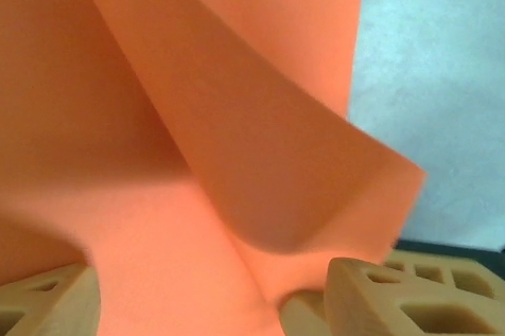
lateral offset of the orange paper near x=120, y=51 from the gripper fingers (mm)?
left: 17 millimetres

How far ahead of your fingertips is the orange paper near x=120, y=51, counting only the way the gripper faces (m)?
0.008 metres

